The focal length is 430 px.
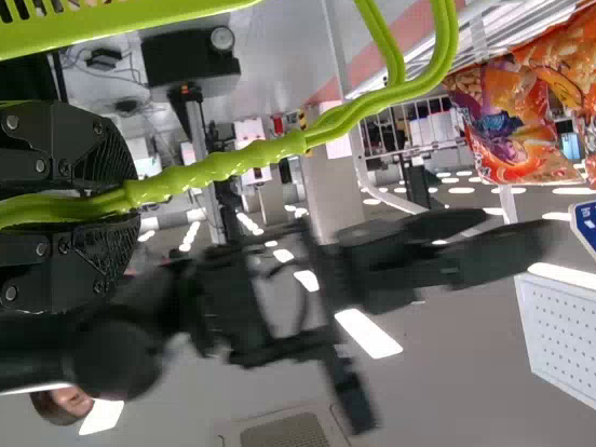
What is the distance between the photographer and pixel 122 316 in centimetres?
29.6

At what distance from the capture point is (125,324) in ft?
0.965

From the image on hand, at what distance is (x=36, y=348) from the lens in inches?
12.19

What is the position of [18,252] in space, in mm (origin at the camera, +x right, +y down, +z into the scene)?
(-86, 9, 127)

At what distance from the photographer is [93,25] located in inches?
11.17

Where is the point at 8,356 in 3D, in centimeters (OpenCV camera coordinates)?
(-21.5, 9.9, 30.8)

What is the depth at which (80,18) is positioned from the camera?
0.919 feet

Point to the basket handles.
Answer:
(225, 171)

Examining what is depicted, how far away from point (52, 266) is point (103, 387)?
200 millimetres

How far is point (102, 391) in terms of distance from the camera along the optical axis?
0.303 metres

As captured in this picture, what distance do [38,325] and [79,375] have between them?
2.09 inches

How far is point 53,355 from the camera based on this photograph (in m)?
0.308

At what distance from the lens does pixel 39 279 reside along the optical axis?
13.6cm
